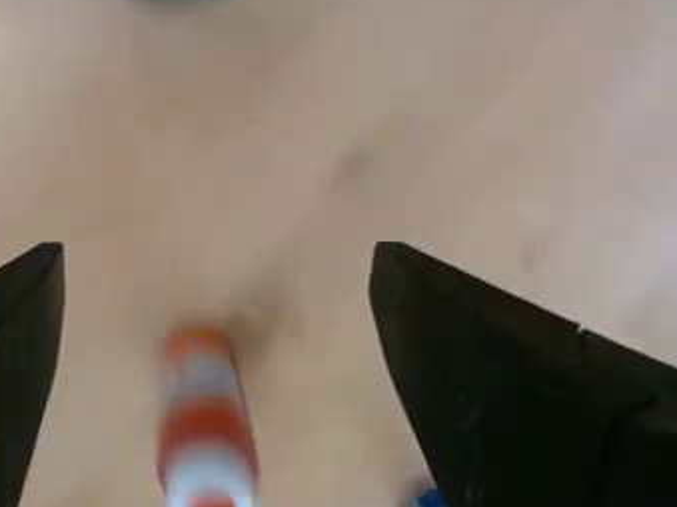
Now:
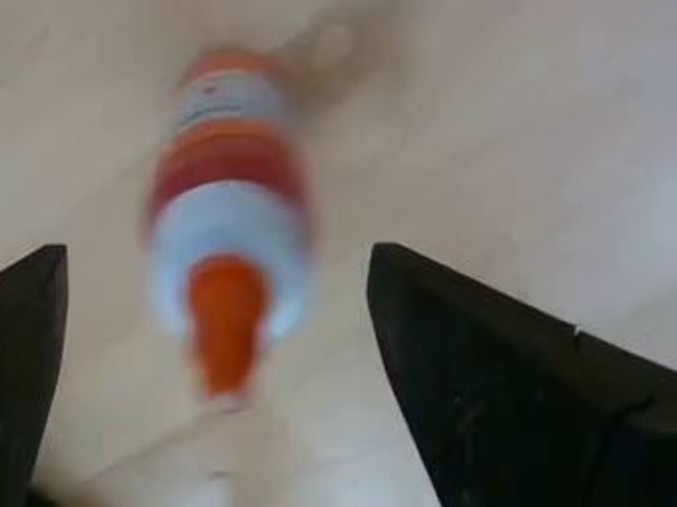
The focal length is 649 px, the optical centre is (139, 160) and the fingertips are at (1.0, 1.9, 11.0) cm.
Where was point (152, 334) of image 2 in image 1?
out of view
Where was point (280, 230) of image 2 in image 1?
[240, 474]
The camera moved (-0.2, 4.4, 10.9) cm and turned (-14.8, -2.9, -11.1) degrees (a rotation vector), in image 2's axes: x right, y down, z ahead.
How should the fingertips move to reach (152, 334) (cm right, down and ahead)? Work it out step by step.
Match in image 1: out of view, so can't triangulate
Depth by eye: about 23.7 cm
Right of the camera = (x - centre x) * depth / focal length = (152 - 139) * 23.7 / 649 = 0.5 cm
Down from the camera = (y - centre y) * depth / focal length = (334 - 160) * 23.7 / 649 = 6.4 cm
From the fingertips = (right, down, depth) - fingertips = (0.5, 6.4, 23.7) - (1.0, 1.9, 11.0) = (-0.5, 4.5, 12.7) cm
If I closed now, would that point be between the fingertips? no
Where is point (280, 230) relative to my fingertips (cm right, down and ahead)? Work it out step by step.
Match in image 1: (240, 474)
Lens distortion: too large to triangulate
Depth by eye: about 11.3 cm
Right of the camera = (x - centre x) * depth / focal length = (280 - 139) * 11.3 / 649 = 2.5 cm
Down from the camera = (y - centre y) * depth / focal length = (230 - 160) * 11.3 / 649 = 1.2 cm
From the fingertips = (right, down, depth) - fingertips = (2.5, 1.2, 11.3) - (1.0, 1.9, 11.0) = (1.5, -0.7, 0.3) cm
If I closed now, would that point be between the fingertips? maybe
